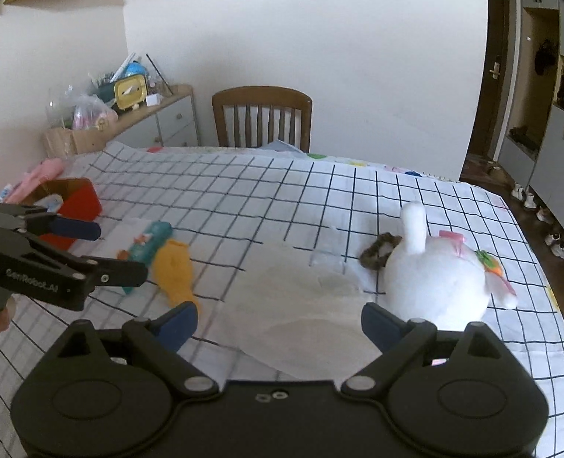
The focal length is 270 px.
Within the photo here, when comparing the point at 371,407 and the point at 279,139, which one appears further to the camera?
the point at 279,139

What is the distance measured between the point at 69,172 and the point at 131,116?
1.236ft

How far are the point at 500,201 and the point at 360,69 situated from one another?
808 millimetres

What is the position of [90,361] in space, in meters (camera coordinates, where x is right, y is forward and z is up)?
(-0.051, 0.054, -0.035)

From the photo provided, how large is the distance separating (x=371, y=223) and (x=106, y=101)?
1.04 meters

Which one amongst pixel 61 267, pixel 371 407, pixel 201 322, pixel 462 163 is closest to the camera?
pixel 371 407

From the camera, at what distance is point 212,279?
0.957 feet

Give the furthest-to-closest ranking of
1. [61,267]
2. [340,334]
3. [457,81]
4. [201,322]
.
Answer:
[457,81]
[201,322]
[340,334]
[61,267]

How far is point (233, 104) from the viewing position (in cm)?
107.4

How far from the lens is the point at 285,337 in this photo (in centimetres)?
21.8

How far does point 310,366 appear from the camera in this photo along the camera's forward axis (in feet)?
0.68

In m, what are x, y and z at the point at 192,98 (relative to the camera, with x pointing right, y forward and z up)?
(-0.414, 1.132, 0.614)

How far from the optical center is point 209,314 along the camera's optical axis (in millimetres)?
255

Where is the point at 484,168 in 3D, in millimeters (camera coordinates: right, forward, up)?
(2010, 2136, 629)

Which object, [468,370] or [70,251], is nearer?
[468,370]

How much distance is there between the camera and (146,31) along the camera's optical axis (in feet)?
3.08

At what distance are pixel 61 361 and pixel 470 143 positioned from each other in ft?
10.43

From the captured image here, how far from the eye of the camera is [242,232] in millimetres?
352

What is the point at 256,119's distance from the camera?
44.53 inches

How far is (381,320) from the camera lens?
0.10 meters

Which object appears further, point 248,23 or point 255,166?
point 248,23

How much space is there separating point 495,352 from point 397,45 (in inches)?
45.87

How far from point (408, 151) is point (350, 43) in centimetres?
54.1
